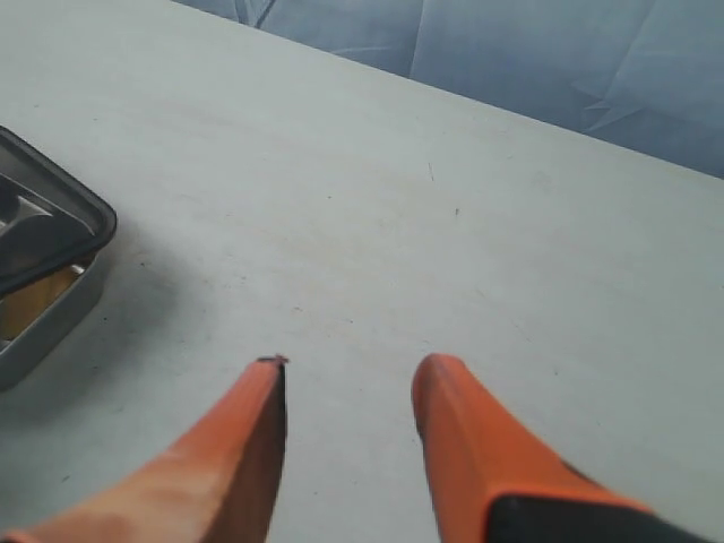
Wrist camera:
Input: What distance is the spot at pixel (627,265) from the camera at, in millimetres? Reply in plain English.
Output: The camera sees the spot at pixel (627,265) at a depth of 567 mm.
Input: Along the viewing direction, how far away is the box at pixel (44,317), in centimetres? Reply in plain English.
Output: In this image, the depth of the box at pixel (44,317) is roughly 40.6 cm.
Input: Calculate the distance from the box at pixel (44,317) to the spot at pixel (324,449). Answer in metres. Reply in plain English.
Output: As the crow flies, the box at pixel (44,317) to the spot at pixel (324,449) is 0.227 m.
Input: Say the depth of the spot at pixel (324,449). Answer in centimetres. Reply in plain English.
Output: From the lens, the spot at pixel (324,449) is about 43.1 cm away.
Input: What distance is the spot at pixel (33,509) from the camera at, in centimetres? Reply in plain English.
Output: In camera coordinates, the spot at pixel (33,509) has a depth of 38.5 cm.
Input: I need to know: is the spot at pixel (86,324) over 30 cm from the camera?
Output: yes
